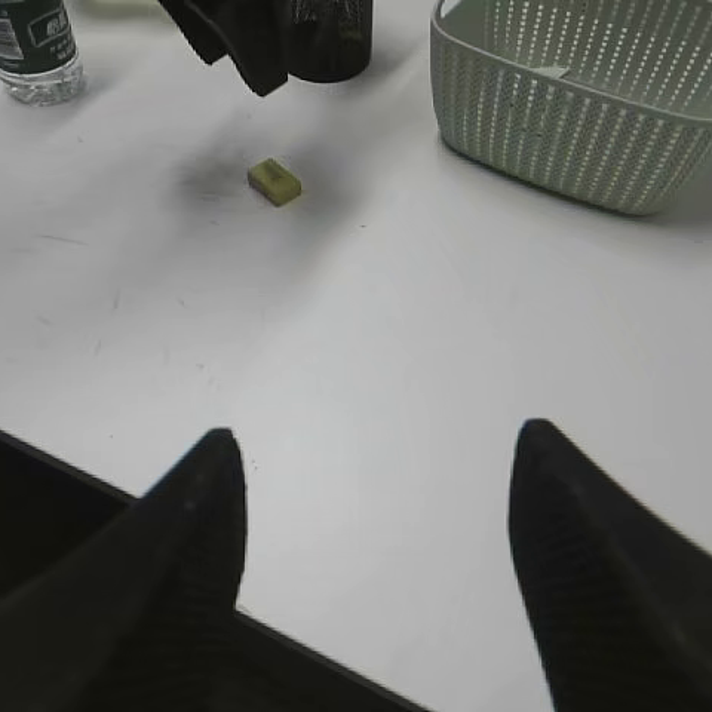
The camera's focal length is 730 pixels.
Side offset from my fingertips to the eraser?
6.4 cm left
if the hand moves 50 cm straight ahead, does it still fall short of the eraser
no
